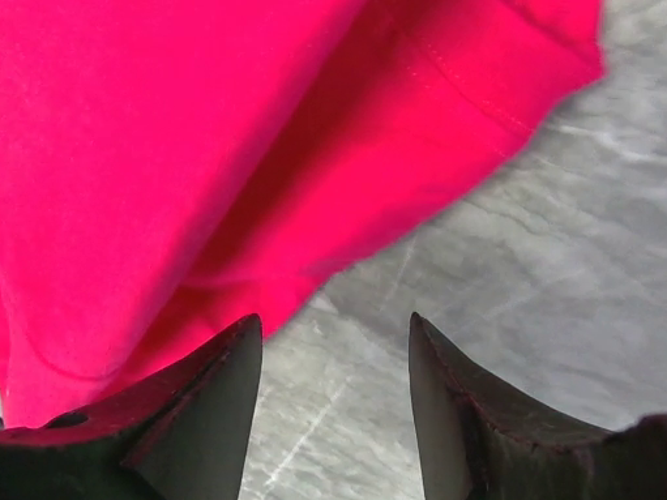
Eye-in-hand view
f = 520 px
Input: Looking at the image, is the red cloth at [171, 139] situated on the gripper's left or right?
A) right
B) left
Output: B) left
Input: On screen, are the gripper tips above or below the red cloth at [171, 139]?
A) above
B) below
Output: B) below
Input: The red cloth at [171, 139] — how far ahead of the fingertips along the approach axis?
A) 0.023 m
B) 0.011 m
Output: A) 0.023 m
